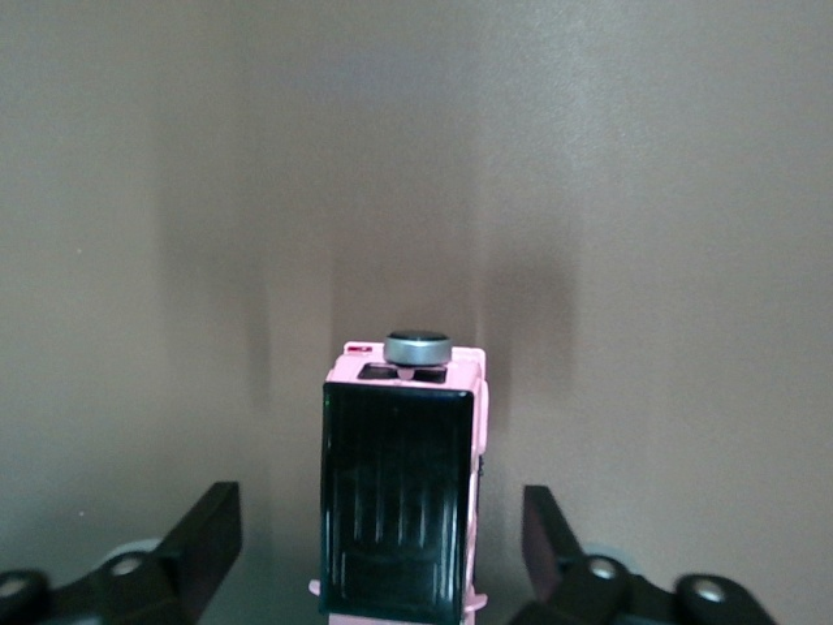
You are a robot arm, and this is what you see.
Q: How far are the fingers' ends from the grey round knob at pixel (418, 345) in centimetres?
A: 5.6 cm.
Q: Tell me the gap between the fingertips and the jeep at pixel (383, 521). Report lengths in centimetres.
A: 3.0 cm.
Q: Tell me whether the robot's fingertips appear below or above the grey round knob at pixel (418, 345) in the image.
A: Below.
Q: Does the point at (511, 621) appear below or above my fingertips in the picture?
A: Below.
